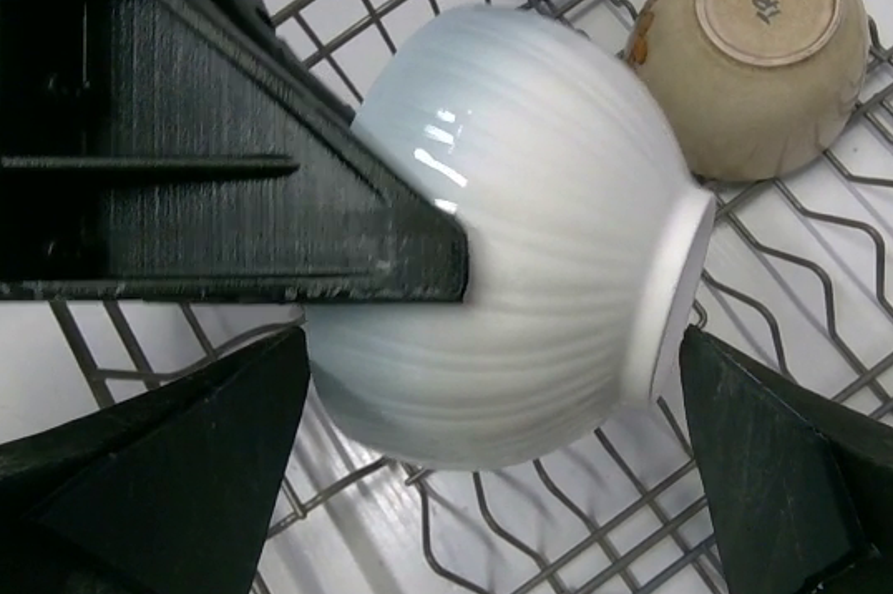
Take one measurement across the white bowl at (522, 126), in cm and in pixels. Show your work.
Physical size ≈ 9.7 cm
Edges: (457, 468), (570, 30)
Size in the image = sqrt((570 - 457)^2 + (468 - 30)^2) = 452 px
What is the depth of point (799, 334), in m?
0.311
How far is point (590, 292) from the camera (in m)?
0.125
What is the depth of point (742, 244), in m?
0.325
